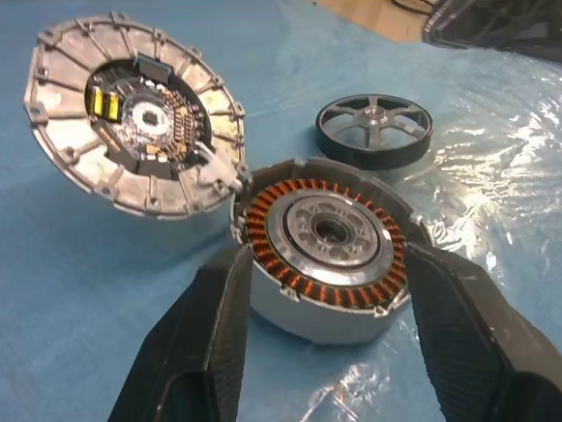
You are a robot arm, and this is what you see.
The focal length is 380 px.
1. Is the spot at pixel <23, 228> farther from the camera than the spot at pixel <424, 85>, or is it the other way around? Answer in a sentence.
From the camera's viewpoint, the farther of the spot at pixel <23, 228> and the spot at pixel <424, 85> is the spot at pixel <424, 85>.
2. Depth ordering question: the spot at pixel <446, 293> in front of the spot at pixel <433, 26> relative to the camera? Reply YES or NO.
YES.
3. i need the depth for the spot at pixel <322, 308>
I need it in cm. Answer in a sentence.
The camera sees the spot at pixel <322, 308> at a depth of 13.9 cm.
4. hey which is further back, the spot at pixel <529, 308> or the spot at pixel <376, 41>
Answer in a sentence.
Between the spot at pixel <529, 308> and the spot at pixel <376, 41>, the more distant from the lens is the spot at pixel <376, 41>.
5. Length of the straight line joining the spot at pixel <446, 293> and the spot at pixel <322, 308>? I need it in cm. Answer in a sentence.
The real-world distance between the spot at pixel <446, 293> and the spot at pixel <322, 308> is approximately 6.8 cm.
